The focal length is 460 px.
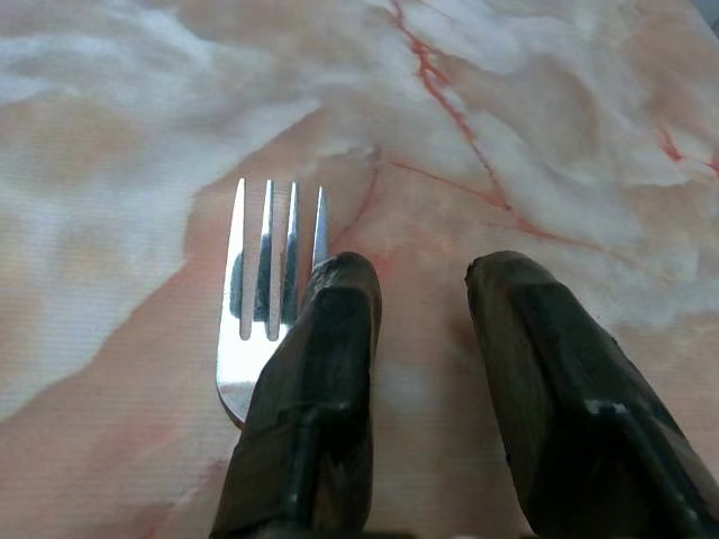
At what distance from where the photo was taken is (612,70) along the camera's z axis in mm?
208

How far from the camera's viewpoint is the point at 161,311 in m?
0.099

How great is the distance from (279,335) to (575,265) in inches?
3.62

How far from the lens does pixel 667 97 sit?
0.681ft

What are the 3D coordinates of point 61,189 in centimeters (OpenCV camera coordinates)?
(-7.2, -1.8, 10.9)

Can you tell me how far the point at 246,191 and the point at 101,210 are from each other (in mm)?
35

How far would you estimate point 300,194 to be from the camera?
0.125 m

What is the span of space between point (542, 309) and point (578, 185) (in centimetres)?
10.3

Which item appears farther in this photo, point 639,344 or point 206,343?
point 639,344

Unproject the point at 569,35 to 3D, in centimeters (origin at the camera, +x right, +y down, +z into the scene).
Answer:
(10.0, -11.0, 21.5)

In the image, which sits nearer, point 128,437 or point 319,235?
point 128,437

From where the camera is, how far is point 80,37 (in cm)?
13.7

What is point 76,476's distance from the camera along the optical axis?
0.080 metres

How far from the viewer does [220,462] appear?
8.7 centimetres

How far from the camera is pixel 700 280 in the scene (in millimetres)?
148

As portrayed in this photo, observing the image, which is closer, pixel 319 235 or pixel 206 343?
pixel 206 343

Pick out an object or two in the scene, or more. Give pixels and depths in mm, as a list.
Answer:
- silver metal fork [264,302]: 105 mm

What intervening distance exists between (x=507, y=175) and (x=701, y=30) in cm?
20.7
